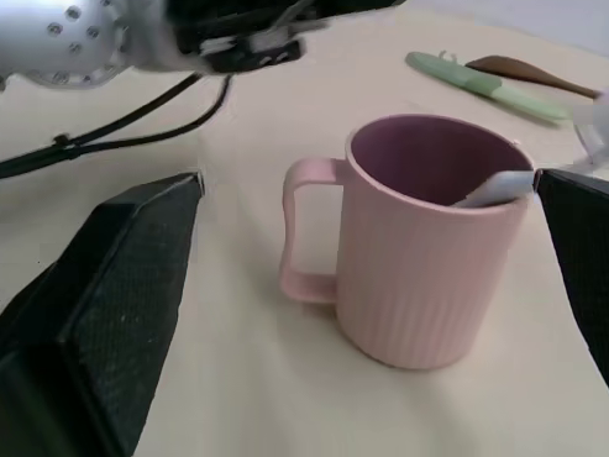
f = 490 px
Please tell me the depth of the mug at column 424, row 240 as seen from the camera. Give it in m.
~0.184 m.
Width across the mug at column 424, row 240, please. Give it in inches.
~3.8 in.
